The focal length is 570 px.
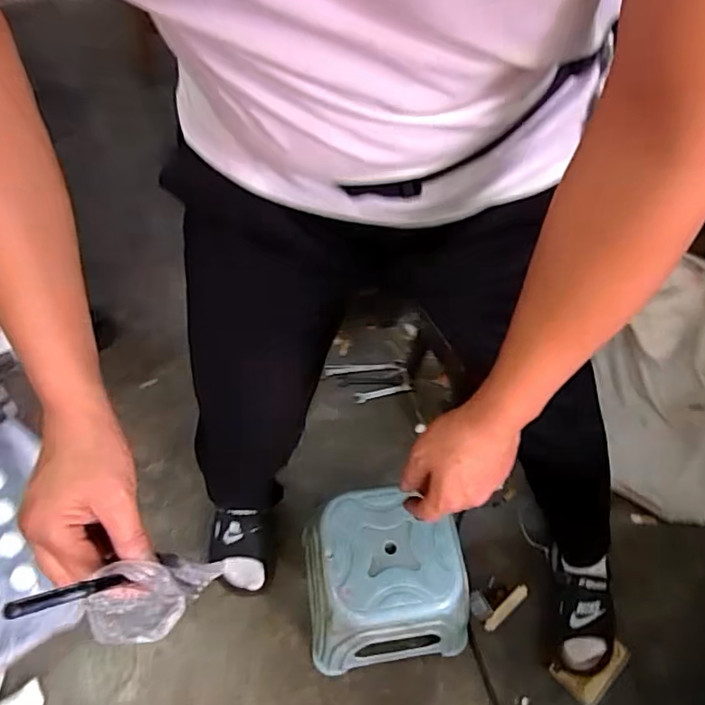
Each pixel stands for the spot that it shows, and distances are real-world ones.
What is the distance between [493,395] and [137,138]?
1938 millimetres

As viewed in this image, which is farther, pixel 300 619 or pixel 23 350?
pixel 300 619

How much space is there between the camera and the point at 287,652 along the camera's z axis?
0.990 metres

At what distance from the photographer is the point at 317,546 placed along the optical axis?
90.6cm

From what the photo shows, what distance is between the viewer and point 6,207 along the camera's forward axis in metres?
0.387

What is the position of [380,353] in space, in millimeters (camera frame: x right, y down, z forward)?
(71, 7, 1419)

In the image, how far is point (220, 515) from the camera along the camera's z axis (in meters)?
1.088

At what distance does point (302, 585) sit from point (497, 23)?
99.9cm

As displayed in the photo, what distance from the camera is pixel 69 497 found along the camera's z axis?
1.271 feet

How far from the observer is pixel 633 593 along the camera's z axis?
3.447 feet

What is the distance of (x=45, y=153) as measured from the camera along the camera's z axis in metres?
0.410

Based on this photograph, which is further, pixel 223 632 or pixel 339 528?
pixel 223 632

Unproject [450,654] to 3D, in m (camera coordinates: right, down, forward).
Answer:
(0.169, 0.524, 0.943)

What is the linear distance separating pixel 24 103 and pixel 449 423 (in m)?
0.373

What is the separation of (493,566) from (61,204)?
98.3cm

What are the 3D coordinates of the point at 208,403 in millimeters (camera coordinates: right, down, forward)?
(-161, 59, 647)

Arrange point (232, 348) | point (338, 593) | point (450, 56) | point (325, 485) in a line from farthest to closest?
point (325, 485)
point (338, 593)
point (232, 348)
point (450, 56)

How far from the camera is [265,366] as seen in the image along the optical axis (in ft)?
2.054

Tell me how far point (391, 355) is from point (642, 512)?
66.4cm

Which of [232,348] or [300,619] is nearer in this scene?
[232,348]

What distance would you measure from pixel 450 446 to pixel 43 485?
0.969ft

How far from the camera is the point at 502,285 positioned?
0.570m

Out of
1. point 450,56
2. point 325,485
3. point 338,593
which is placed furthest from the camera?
point 325,485
